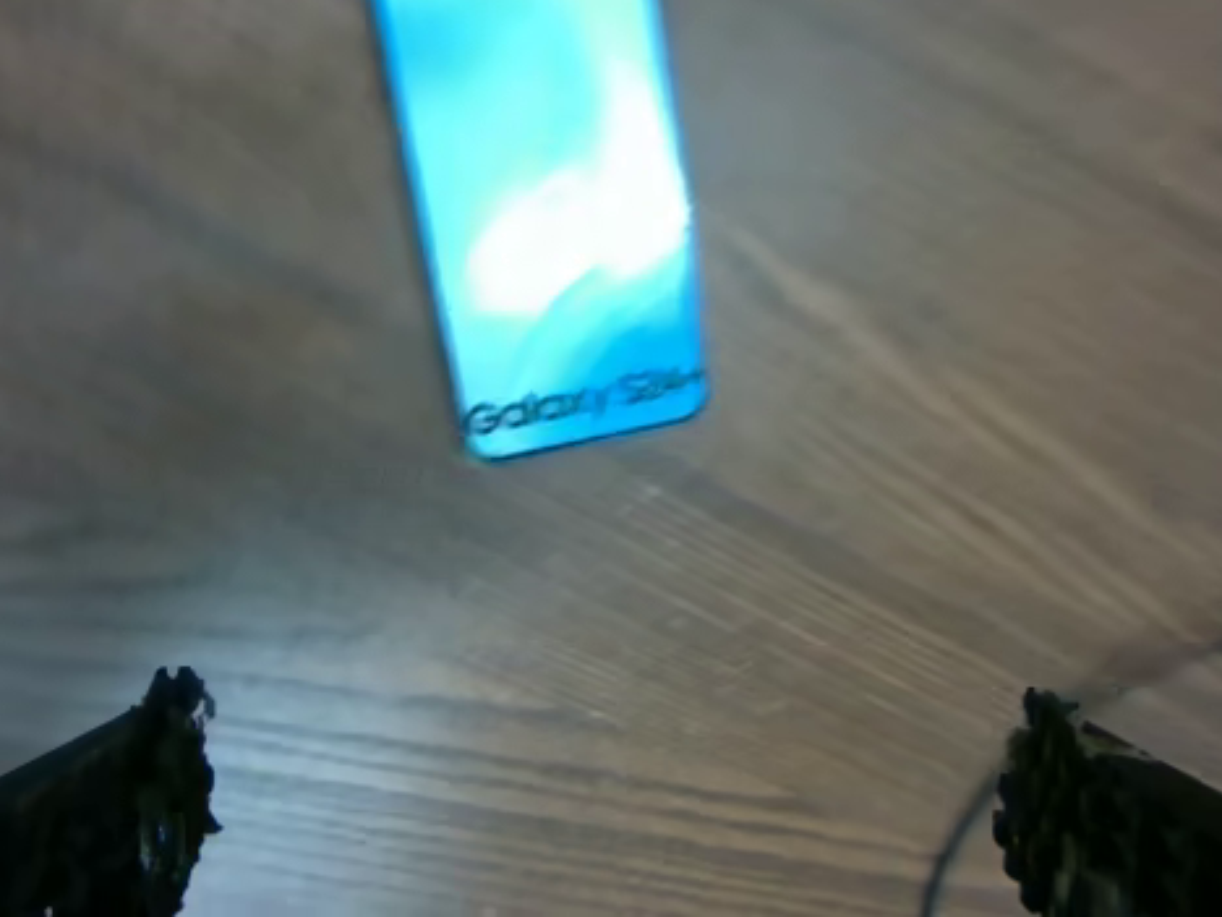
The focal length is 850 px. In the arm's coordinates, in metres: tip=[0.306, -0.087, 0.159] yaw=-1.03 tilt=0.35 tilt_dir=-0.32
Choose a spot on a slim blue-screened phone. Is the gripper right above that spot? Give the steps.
Slim blue-screened phone: pixel (526, 64)
Going straight down, the gripper lands at: (467, 439)
Offset right in the image ~ 0.019 m
Offset up in the image ~ 0.103 m
Image right, in the arm's axes = (cos(yaw), sin(yaw)) = (cos(-1.03), sin(-1.03)) = (0.515, -0.857)
Image up, in the arm's axes = (-sin(yaw), cos(yaw)) = (0.857, 0.515)
Move = offset right * image right + offset up * image up = 0.019 * (0.515, -0.857) + 0.103 * (0.857, 0.515) = (0.098, 0.037) m
Target = tip + move = (0.306, -0.087) + (0.098, 0.037) = (0.404, -0.050) m
Distance to move = sqrt(0.098**2 + 0.037**2) = 0.105 m
Lined up (within 0.02 m)? 0.105 >= 0.02, so no
